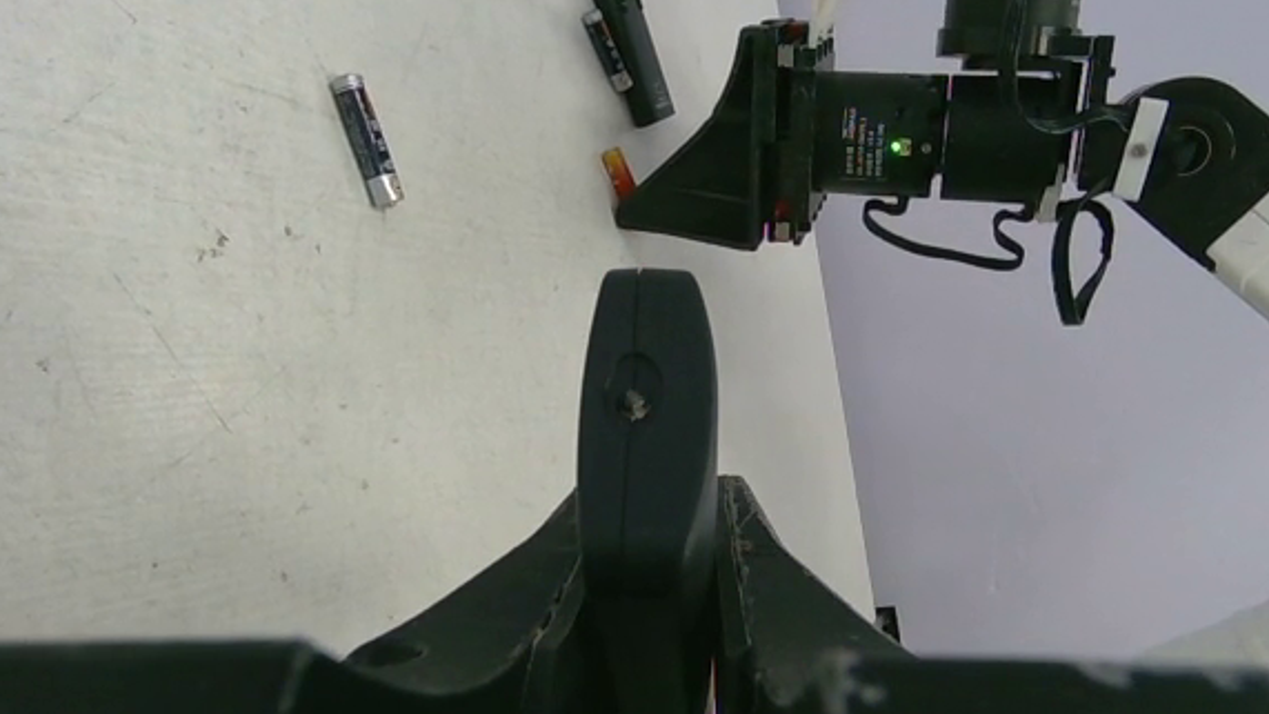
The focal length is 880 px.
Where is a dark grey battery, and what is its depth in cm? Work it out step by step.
Location: (352, 98)
Opposite edges: (344, 77), (391, 206)
Apparent span = √((391 - 344)² + (206 - 77)²) = 137 px
Actual span ≈ 4.3 cm
Distance = focal length × actual span / apparent span = 880 × 4.3 / 137 = 27.6 cm
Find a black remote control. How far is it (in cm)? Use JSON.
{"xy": [627, 50], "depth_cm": 47.2}
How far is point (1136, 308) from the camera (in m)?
0.728
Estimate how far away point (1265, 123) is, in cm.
34.0
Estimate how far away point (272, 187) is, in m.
0.256
